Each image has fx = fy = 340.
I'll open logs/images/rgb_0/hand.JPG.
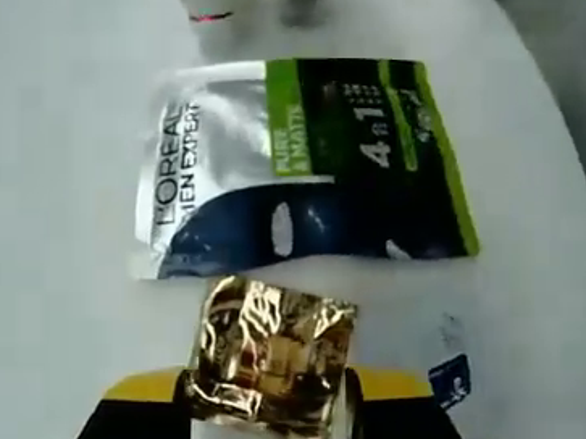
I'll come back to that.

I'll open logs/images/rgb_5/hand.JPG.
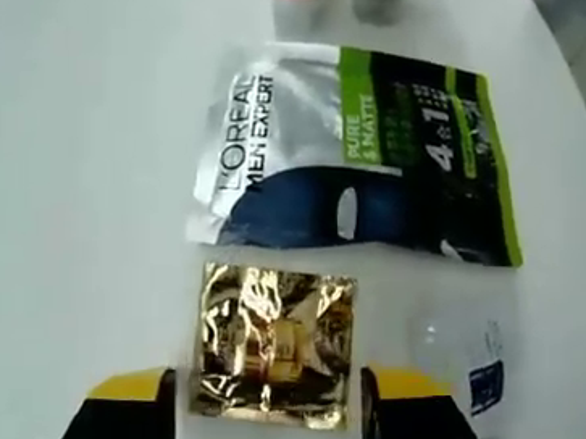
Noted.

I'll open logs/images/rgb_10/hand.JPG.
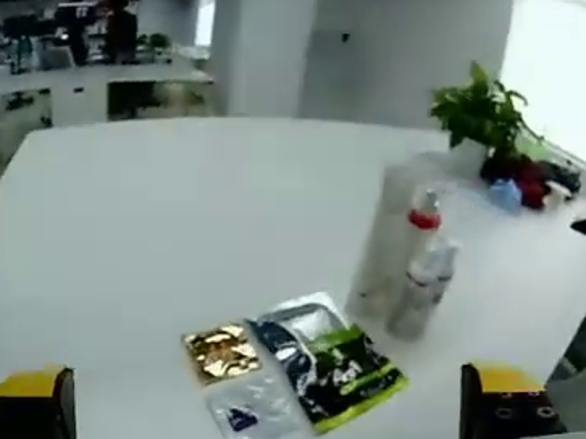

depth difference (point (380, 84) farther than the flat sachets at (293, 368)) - 255 centimeters
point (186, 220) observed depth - 52 centimeters
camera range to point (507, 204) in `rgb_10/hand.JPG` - 83 centimeters
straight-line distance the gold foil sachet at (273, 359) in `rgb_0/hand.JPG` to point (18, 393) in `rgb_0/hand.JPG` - 13 centimeters
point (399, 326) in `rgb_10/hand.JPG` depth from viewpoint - 36 centimeters
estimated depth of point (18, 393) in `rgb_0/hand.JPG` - 11 centimeters
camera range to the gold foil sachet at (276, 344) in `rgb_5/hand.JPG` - 13 centimeters
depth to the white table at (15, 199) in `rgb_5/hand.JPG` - 14 centimeters
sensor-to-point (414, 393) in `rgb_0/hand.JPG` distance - 9 centimeters
